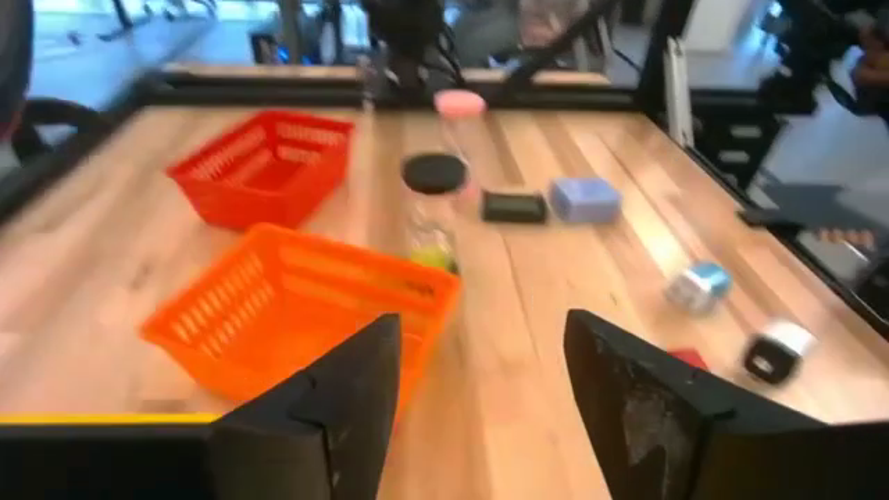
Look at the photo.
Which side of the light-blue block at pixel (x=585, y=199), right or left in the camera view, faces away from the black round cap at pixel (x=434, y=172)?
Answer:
right
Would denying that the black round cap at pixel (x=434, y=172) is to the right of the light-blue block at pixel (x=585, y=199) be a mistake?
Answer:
no
